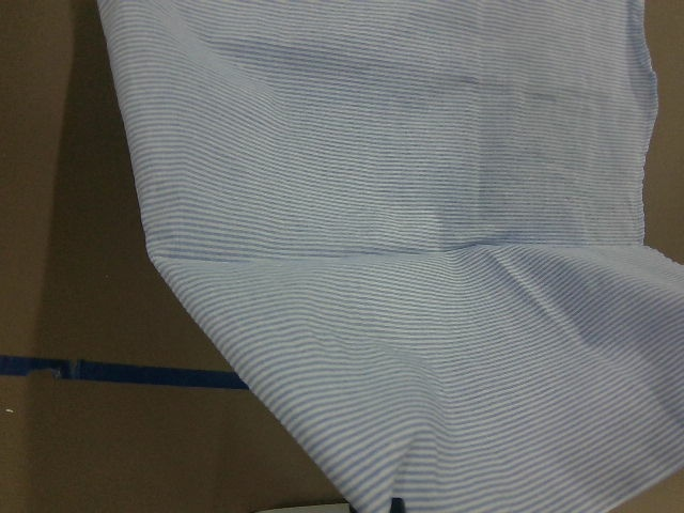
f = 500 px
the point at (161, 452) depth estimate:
27.2 centimetres
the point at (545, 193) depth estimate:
33.8 centimetres
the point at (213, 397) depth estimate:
27.9 centimetres
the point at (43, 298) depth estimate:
24.2 centimetres
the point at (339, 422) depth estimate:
16.7 centimetres
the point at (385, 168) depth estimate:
28.8 centimetres
